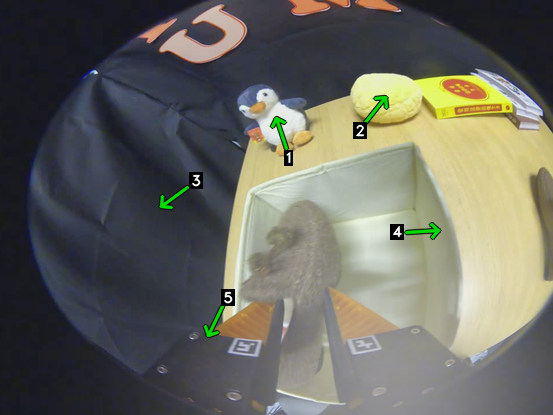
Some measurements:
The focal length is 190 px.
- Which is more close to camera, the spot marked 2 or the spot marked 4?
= spot marked 4
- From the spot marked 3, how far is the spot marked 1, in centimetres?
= 56.9
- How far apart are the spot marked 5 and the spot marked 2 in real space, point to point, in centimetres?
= 43.5
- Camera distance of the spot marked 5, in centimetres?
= 6.5
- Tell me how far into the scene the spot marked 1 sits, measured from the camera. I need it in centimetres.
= 41.0
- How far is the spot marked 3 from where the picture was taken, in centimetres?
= 65.9
